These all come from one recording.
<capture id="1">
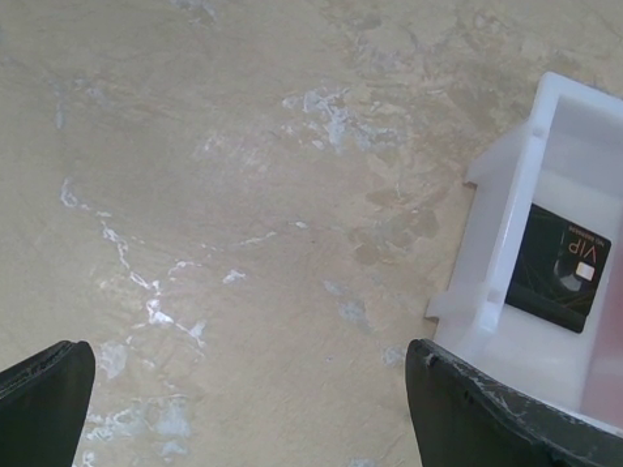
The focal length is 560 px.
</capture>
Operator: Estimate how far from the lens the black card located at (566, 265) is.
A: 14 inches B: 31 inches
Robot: A
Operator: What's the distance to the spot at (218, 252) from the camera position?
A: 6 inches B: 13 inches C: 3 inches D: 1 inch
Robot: B
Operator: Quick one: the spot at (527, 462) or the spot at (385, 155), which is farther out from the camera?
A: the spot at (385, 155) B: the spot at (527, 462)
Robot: A
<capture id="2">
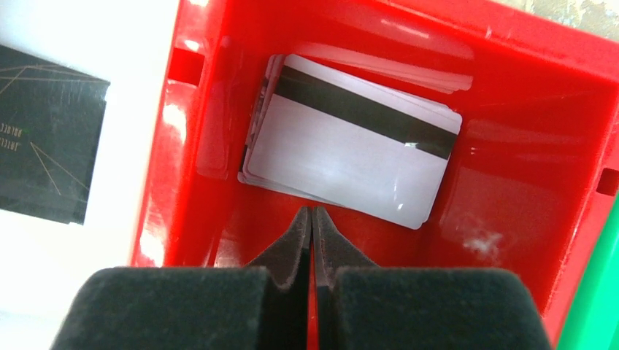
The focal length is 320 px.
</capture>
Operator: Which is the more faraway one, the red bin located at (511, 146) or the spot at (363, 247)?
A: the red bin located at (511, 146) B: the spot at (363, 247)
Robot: B
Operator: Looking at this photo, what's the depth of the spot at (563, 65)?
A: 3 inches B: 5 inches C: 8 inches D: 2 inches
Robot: A
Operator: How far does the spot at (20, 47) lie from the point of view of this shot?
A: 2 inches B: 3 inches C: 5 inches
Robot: C
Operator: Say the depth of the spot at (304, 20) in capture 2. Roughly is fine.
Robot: 4 inches
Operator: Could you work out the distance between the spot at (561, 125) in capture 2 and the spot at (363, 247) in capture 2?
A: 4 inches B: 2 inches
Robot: A
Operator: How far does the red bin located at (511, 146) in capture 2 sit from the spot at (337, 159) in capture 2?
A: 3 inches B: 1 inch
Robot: A
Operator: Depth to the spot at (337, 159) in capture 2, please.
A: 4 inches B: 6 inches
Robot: B
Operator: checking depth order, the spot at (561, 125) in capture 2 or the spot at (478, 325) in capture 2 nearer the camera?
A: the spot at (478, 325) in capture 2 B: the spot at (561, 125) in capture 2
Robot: A
